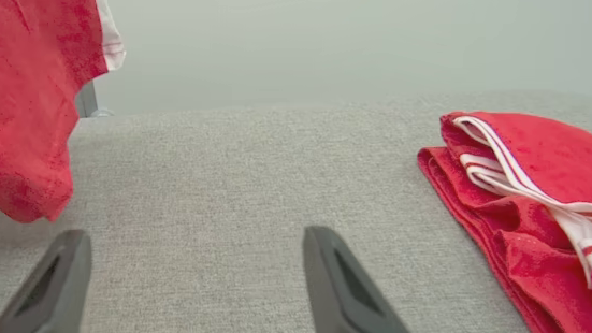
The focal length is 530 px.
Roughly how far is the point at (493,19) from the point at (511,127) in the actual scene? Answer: ~46.0 cm.
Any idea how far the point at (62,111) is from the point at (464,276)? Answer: ~20.9 cm.
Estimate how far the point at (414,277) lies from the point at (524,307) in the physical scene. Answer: ~4.6 cm.
